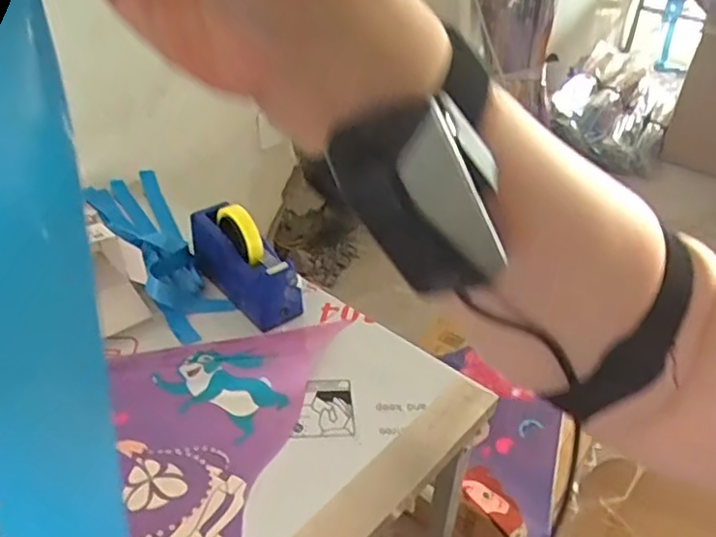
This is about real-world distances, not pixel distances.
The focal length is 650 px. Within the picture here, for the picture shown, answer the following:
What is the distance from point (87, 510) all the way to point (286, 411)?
0.64 metres

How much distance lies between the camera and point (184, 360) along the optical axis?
2.753 ft

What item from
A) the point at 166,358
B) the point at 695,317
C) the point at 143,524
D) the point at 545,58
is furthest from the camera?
the point at 545,58

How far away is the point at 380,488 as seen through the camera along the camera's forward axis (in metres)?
0.71

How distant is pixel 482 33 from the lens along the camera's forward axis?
5.916 feet

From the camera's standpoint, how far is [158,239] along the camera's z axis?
1.02 m

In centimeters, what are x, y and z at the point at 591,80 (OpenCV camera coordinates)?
(76.3, -61.3, 213.0)

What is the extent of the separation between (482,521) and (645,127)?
5.118 ft

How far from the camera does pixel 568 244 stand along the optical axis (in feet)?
0.83

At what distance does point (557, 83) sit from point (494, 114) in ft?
6.43

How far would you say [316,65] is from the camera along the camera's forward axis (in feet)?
0.63

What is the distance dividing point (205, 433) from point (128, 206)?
51.2 cm

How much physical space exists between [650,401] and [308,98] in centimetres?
20.1

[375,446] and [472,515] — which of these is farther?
[472,515]

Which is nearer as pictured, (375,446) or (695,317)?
(695,317)

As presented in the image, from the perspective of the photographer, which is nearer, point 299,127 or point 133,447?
point 299,127

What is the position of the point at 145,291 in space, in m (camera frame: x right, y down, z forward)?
(-0.297, 0.032, 0.912)

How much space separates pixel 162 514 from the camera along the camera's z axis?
0.68 metres

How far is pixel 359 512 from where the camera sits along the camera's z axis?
69.1 centimetres

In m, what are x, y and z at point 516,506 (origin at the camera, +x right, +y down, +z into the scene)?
(0.259, 0.389, 1.067)

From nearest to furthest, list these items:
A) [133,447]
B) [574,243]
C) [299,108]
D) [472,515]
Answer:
[299,108]
[574,243]
[133,447]
[472,515]

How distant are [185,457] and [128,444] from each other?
0.07 m

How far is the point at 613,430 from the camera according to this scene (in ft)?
0.98
